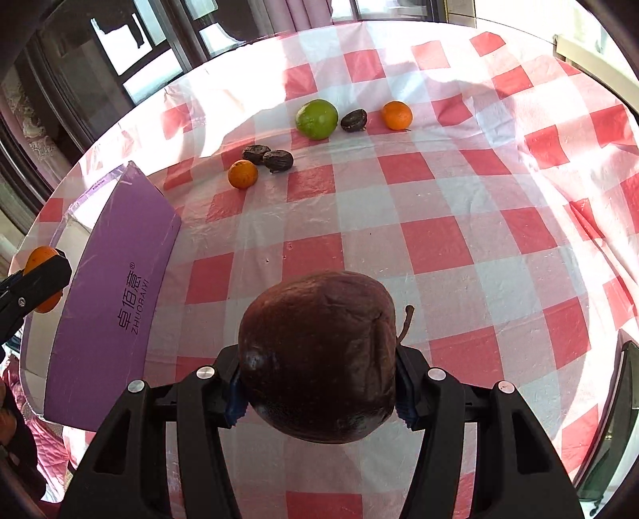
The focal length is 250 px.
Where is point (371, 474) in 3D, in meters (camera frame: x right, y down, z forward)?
(0.034, 0.142, 0.120)

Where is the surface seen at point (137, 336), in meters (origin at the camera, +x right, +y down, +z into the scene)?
(-0.191, 0.074, 0.195)

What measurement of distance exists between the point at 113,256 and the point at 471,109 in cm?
45.9

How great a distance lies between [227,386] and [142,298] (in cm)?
21.3

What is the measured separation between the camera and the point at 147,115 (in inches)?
11.52

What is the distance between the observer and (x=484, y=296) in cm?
16.5

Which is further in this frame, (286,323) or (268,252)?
(268,252)

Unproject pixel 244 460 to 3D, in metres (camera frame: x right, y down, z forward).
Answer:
(-0.059, 0.152, 0.139)

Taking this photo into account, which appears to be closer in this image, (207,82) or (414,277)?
(414,277)

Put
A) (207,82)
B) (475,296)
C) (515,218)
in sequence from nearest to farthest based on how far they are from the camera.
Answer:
(475,296), (515,218), (207,82)

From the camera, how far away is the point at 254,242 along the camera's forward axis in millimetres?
246

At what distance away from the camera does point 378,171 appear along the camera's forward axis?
26.1 centimetres

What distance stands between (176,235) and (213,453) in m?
0.305

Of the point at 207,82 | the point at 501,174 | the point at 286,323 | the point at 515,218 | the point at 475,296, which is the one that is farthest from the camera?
the point at 207,82

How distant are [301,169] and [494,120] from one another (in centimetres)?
27.2

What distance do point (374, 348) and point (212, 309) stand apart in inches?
7.66

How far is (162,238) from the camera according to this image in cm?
25.4

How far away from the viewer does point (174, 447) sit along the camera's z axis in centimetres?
14.7

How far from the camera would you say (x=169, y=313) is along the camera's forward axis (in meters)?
0.225

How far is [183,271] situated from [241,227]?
86 mm

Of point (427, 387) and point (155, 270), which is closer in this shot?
point (427, 387)

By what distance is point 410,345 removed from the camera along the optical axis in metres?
0.162

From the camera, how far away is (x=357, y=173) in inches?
10.45
